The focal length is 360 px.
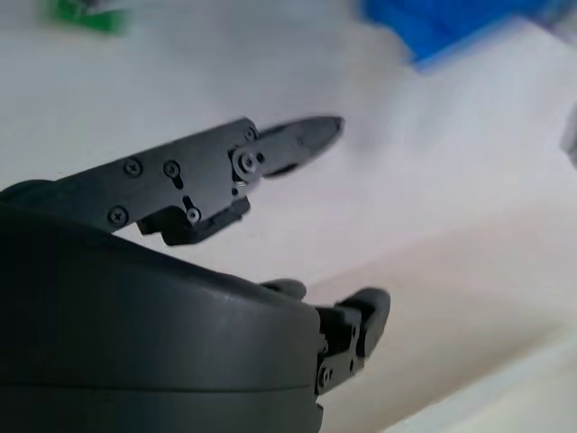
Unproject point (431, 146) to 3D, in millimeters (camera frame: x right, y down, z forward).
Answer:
(175, -92, 456)

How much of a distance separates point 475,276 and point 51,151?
2.451ft

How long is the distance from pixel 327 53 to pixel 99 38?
171mm

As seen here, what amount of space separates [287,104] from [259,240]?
0.187 metres

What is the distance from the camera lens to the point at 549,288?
722 mm

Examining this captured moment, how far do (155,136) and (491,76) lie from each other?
14.82 inches

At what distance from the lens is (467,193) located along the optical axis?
23.23 inches

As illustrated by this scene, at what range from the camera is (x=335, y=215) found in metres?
0.478

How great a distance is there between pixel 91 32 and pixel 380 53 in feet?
0.756

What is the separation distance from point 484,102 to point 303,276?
1.143 ft

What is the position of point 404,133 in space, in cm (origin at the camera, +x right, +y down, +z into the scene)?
(12.7, -9.9, 41.5)

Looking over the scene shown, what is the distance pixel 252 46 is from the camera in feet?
0.875

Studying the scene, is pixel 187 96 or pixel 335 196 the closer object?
pixel 187 96

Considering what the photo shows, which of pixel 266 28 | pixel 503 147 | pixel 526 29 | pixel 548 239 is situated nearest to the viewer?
pixel 266 28

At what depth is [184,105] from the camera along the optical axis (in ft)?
0.906

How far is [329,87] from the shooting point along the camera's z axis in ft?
1.063

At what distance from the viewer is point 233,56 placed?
26.6 centimetres

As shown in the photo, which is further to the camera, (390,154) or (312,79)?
(390,154)

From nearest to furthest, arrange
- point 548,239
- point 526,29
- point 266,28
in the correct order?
point 266,28, point 526,29, point 548,239

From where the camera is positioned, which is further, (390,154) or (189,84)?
(390,154)

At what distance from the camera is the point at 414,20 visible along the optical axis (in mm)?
245

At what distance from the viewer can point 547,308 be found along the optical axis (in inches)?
27.84

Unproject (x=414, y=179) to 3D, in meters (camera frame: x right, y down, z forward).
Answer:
(0.165, -0.052, 0.494)
